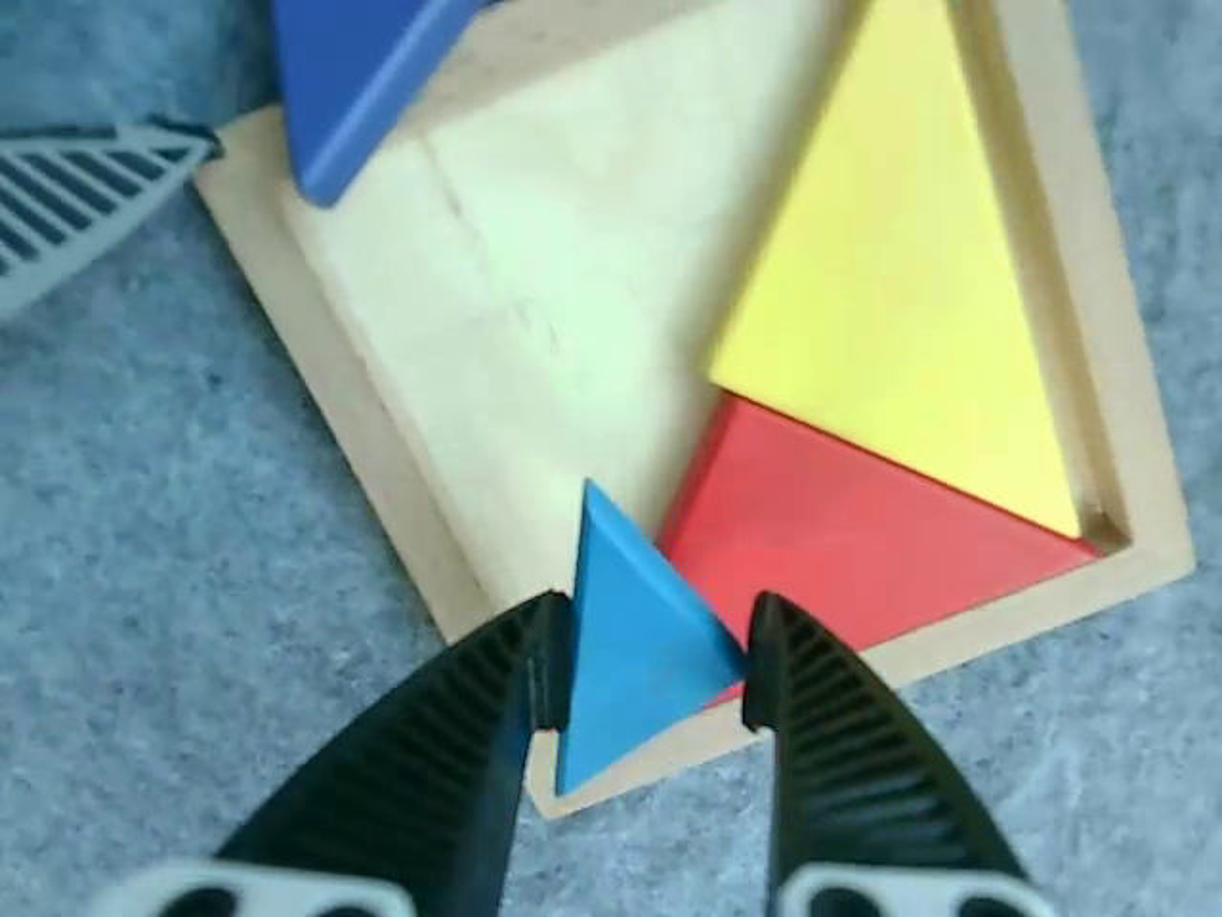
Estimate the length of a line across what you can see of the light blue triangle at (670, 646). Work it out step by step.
Actual size ≈ 2.2 cm
Edge pixels: (574, 638), (743, 653)
Size in the image = √((743 − 574)² + (653 − 638)²) = 170 px
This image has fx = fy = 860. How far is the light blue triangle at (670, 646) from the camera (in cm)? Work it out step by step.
Distance = focal length × actual size ÷ size in the image = 860 × 2.2 ÷ 170 = 11.1 cm
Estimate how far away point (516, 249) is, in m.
0.131
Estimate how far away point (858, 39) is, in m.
0.118
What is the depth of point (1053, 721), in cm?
16.3
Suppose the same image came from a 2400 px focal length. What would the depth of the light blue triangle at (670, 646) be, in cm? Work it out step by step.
Distance = focal length × actual size ÷ size in the image = 2400 × 2.2 ÷ 170 = 31.1 cm
